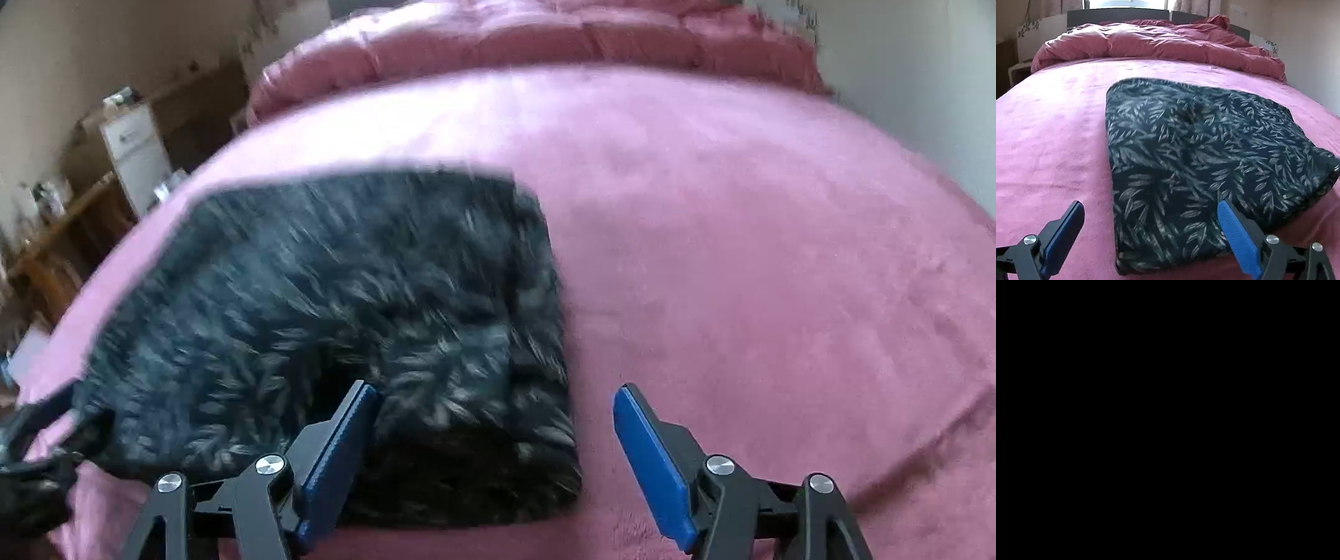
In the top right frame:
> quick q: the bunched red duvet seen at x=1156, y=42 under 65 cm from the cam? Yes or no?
no
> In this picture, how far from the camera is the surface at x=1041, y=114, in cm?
It's about 27 cm away.
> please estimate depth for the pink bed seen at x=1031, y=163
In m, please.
The pink bed seen at x=1031, y=163 sits about 0.17 m away.
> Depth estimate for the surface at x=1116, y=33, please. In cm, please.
83 cm.
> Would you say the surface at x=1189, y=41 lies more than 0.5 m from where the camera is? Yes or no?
yes
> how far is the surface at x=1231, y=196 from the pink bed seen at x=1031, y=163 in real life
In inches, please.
Roughly 8 in.
